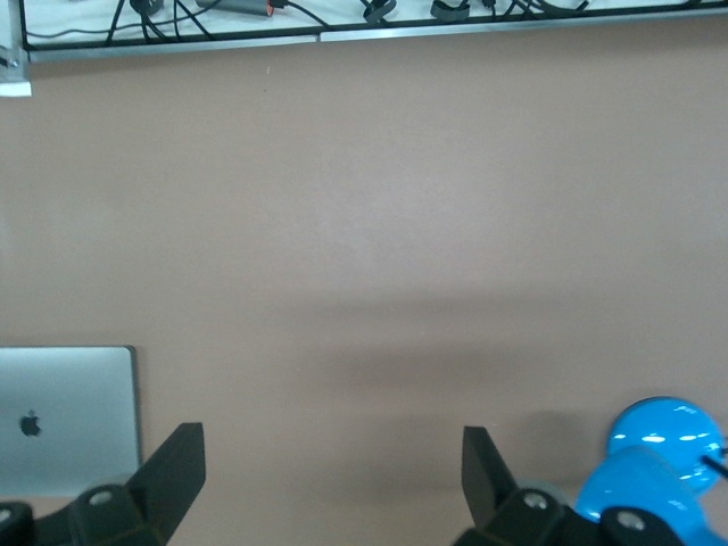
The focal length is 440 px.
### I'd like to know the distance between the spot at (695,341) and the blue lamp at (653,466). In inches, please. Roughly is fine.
11 in

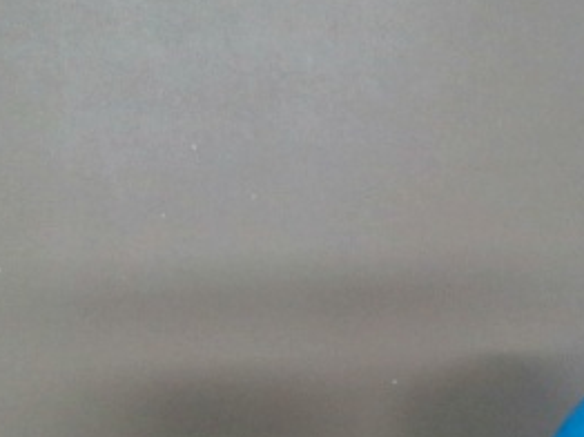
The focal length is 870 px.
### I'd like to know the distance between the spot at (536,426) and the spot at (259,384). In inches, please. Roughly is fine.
7 in

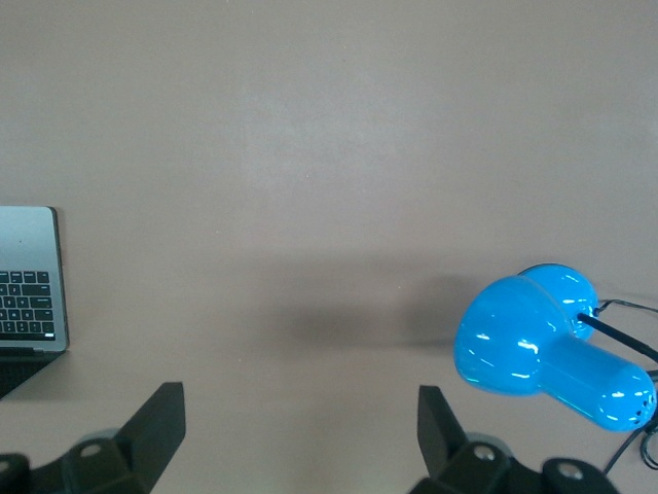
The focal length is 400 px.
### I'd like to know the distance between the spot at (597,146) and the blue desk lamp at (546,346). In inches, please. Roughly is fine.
14 in

